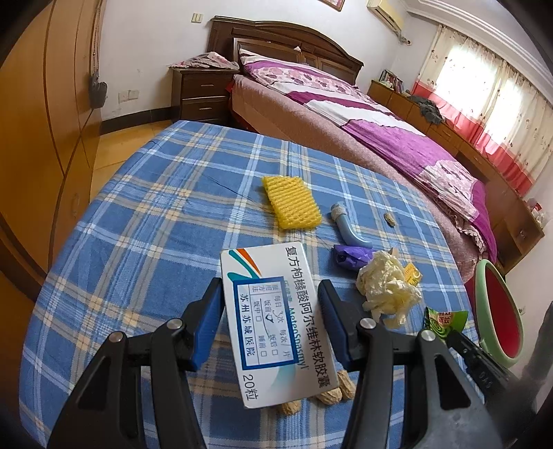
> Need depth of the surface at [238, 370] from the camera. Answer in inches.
The camera is 3.2 inches from the surface at [238, 370].
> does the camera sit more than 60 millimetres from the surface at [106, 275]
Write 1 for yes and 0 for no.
1
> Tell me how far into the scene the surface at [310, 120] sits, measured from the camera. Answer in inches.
About 37.2 inches.
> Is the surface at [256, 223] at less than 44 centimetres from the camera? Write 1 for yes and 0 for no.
1
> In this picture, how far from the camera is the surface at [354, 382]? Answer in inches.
Close to 5.3 inches.
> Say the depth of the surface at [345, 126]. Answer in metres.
Approximately 0.890 metres.
